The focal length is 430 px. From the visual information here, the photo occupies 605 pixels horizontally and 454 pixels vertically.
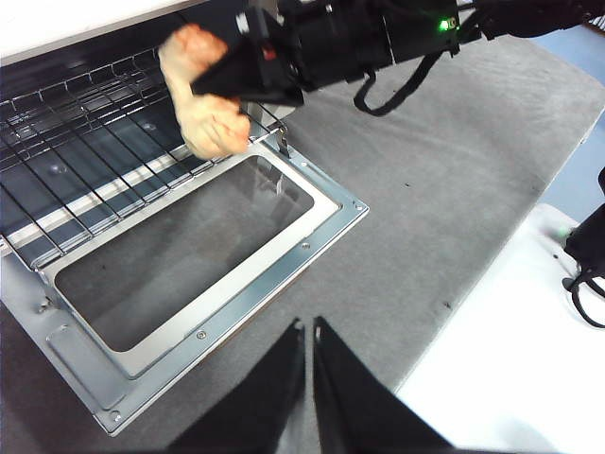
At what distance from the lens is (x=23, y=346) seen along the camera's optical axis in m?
0.33

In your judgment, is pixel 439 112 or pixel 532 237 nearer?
pixel 532 237

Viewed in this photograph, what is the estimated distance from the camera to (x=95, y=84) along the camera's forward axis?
447 millimetres

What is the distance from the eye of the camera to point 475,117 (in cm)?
63.4

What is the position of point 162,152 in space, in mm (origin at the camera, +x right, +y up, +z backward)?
(-152, 77, -442)

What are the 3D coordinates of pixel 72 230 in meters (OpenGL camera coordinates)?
(-0.195, -0.002, -0.355)

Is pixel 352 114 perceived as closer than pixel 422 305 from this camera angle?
No

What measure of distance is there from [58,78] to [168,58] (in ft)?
0.58

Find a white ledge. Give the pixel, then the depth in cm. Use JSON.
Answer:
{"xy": [530, 358], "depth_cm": 42.0}

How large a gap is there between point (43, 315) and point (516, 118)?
0.65 meters

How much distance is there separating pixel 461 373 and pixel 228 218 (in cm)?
26.8

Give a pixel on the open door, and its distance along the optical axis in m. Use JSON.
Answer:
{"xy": [320, 202], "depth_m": 0.427}

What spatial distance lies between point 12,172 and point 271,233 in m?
0.24

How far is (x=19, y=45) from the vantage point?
0.23 metres

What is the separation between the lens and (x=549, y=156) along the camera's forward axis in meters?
0.62

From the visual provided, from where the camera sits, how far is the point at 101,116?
44.4 cm

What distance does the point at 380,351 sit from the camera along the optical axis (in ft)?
1.29

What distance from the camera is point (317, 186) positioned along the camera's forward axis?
43.6 cm

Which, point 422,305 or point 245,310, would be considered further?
point 422,305
